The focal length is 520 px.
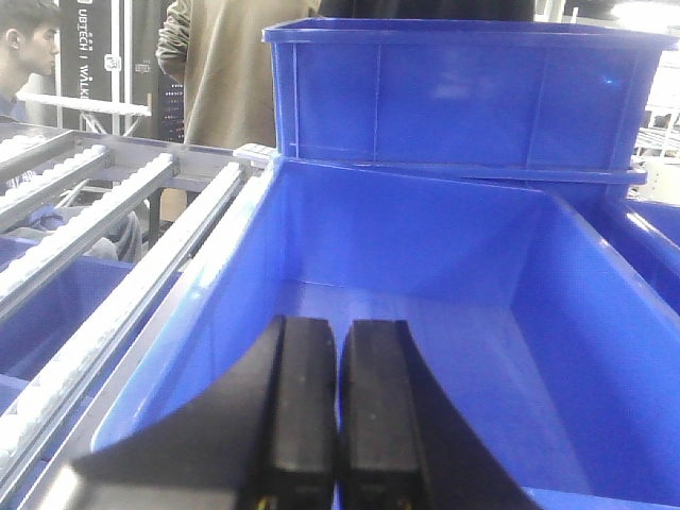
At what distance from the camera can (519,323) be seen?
64.9cm

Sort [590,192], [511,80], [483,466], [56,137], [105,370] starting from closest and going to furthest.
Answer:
[483,466] → [105,370] → [511,80] → [590,192] → [56,137]

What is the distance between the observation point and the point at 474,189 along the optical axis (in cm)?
64.4

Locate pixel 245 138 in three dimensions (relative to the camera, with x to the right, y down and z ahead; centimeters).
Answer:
(-20.4, -23.4, 131.3)

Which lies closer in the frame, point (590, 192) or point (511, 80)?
point (511, 80)

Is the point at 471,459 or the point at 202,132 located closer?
the point at 471,459

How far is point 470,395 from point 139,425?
377 mm

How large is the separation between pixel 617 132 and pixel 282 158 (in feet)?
1.323

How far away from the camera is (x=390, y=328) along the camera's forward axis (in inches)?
4.28

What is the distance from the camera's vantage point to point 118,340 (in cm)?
58.9

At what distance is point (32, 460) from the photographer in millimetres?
450

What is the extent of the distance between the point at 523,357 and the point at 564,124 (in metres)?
0.280

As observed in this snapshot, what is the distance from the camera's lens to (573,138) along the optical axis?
63.7 centimetres

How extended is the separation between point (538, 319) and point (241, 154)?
0.669 metres

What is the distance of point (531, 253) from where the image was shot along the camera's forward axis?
64.6cm

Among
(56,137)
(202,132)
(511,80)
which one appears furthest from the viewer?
(202,132)

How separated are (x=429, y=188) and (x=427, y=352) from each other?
197 mm

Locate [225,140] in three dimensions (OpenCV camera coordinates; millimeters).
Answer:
(-257, -231, 1325)

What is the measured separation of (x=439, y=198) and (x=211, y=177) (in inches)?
24.38

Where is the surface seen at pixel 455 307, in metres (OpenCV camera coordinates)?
(0.167, 0.099, 0.684)

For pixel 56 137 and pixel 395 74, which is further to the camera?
pixel 56 137

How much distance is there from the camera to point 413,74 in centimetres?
62.1

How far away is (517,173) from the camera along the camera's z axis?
2.157 feet
